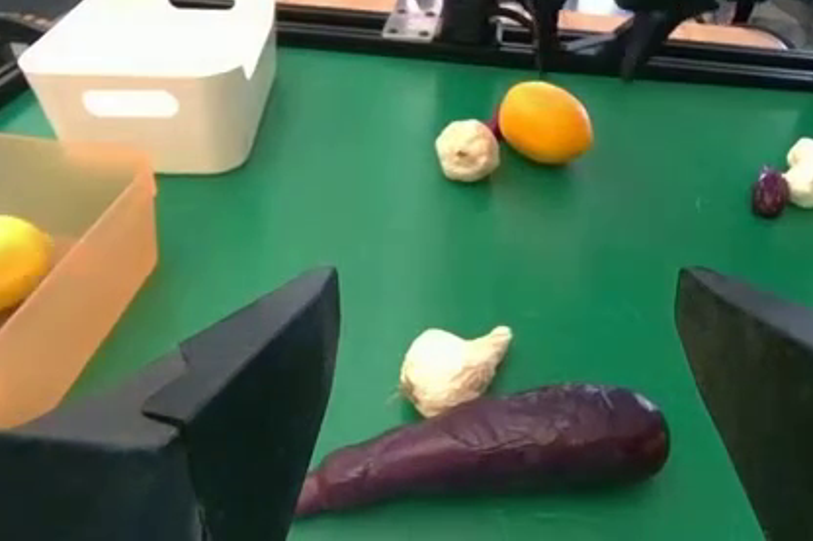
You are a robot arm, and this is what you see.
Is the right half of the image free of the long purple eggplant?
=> no
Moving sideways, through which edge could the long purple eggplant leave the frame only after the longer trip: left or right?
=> left
